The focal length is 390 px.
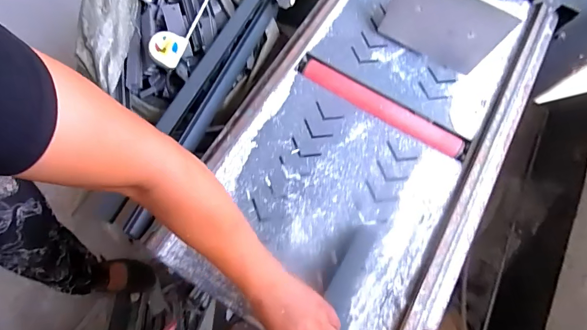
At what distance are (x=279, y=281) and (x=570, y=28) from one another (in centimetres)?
83.6

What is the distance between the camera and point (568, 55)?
0.93 m

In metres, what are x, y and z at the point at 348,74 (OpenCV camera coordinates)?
(0.098, -0.169, 0.746)

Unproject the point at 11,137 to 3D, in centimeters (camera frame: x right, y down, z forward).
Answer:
(-17.0, -1.6, 21.5)

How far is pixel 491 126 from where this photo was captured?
0.73 metres

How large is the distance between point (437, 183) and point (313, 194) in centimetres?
20.7

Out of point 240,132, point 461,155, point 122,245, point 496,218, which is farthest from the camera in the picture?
point 496,218

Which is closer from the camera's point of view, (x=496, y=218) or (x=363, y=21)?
(x=363, y=21)

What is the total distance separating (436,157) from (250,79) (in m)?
0.37

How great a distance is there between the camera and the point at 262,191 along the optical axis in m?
0.63

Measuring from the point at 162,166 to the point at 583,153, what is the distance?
1362 mm

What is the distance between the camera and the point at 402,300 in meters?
0.60

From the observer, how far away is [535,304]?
3.854ft

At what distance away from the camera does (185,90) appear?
2.410 ft

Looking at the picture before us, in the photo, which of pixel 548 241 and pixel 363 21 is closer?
pixel 363 21

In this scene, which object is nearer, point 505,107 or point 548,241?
point 505,107

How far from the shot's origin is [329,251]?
621 mm

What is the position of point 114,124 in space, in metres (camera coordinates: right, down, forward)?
(-0.136, -0.031, 0.282)

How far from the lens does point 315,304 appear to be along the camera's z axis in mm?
492

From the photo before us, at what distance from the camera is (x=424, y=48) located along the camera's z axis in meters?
0.76

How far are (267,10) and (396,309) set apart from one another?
0.62 metres

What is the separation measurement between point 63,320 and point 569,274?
4.572 ft

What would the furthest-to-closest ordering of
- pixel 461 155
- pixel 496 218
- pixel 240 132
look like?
pixel 496 218, pixel 461 155, pixel 240 132
